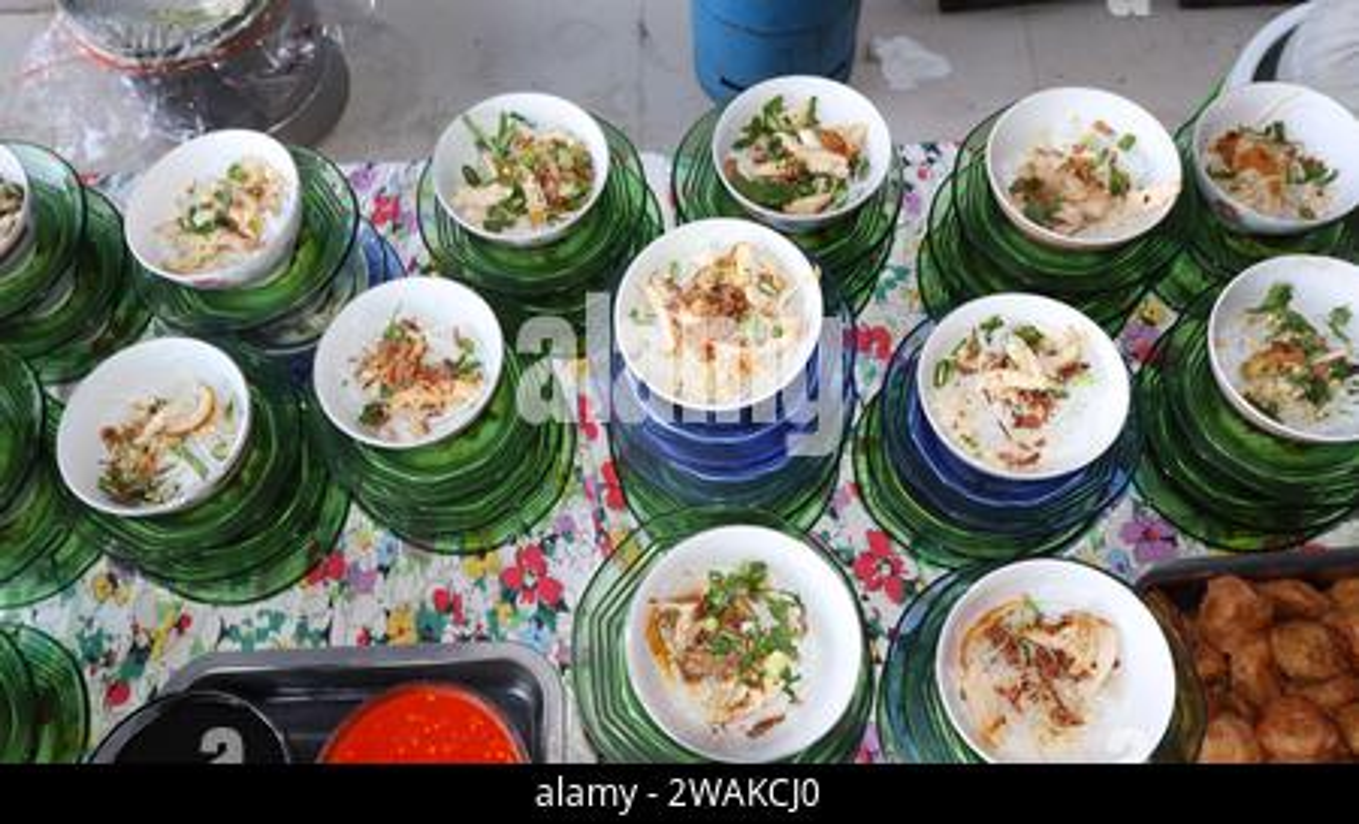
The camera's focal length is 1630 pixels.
Please work out how wide the fried snack @ (1297, 731) is.
a: 2.4 centimetres
b: 4.7 centimetres
c: 1.2 centimetres
d: 0.6 centimetres
b
Any idea how wide the white ceramic bowl @ (1127, 686) is?
a: 55.3 centimetres
b: 114.8 centimetres
c: 12.9 centimetres
d: 26.7 centimetres
c
Please, the length of the stacked green plate @ (925, 701)?
a: 29.0 centimetres
b: 17.9 centimetres
c: 11.0 centimetres
b
